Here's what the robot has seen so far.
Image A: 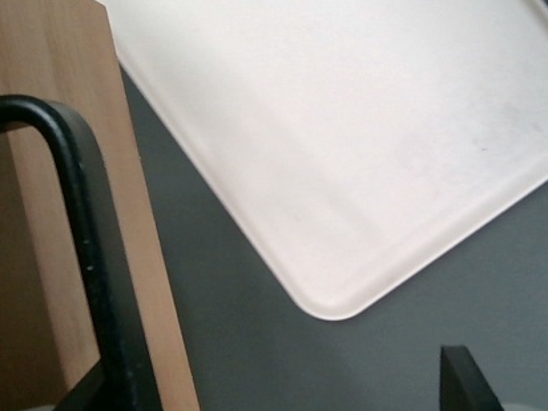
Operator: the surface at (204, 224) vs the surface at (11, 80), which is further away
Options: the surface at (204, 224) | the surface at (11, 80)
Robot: the surface at (204, 224)
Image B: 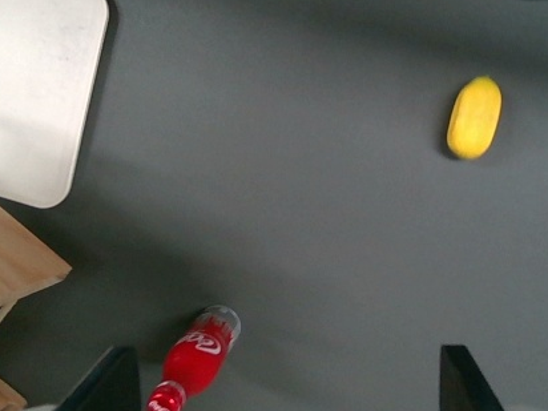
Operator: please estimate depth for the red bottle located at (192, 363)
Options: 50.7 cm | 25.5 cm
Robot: 50.7 cm
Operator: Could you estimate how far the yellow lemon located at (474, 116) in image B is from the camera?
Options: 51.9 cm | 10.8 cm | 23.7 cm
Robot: 51.9 cm
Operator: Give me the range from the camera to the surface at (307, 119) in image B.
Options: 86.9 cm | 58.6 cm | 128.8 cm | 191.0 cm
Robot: 58.6 cm
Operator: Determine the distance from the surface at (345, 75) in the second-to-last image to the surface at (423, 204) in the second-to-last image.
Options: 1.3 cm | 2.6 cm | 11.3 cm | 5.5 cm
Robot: 11.3 cm
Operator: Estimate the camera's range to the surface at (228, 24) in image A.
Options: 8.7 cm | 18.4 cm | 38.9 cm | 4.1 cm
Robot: 38.9 cm
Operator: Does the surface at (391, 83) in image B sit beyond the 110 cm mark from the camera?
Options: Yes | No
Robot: No
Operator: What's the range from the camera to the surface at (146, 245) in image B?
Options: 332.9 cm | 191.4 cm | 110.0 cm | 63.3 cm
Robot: 63.3 cm
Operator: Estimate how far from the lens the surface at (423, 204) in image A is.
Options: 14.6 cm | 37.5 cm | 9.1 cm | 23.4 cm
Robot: 37.5 cm
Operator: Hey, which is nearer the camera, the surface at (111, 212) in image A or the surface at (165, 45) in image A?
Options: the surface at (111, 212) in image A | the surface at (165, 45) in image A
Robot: the surface at (111, 212) in image A
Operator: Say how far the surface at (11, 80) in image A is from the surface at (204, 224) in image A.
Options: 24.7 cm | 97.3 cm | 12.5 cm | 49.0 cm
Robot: 24.7 cm
